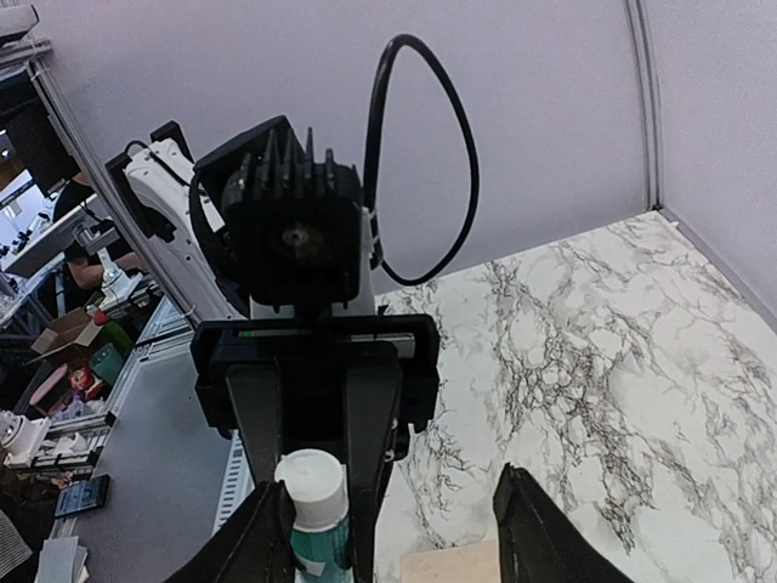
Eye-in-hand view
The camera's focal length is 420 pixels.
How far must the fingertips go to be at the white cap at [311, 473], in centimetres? The gap is 2.0 cm.
